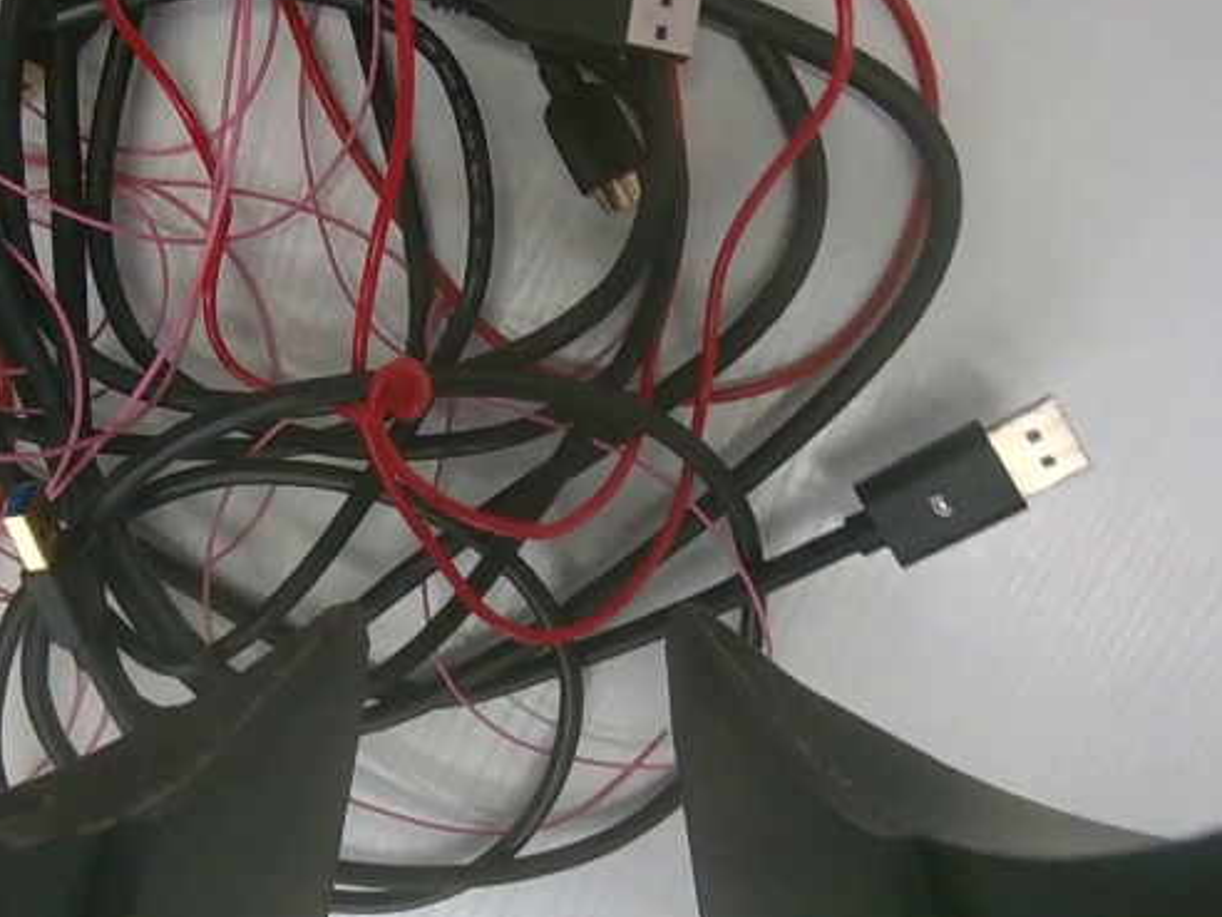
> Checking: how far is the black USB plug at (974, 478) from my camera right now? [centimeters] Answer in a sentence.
In camera coordinates, the black USB plug at (974, 478) has a depth of 18.7 cm.
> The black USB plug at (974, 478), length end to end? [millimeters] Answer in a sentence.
Tip to tip, the black USB plug at (974, 478) measures about 40 mm.
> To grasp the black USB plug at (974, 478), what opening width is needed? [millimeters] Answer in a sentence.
The physical width of the black USB plug at (974, 478) comes out to 19 mm.
